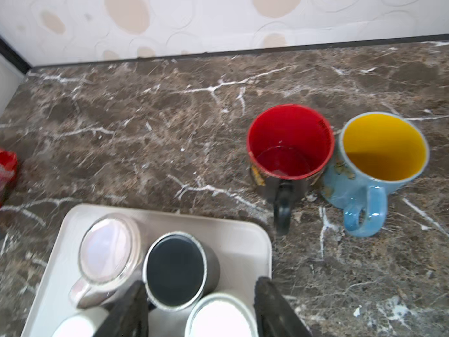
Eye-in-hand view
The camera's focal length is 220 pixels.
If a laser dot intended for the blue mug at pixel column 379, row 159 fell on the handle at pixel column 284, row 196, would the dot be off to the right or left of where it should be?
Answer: left
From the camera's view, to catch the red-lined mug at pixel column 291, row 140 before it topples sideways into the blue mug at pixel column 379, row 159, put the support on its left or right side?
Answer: right
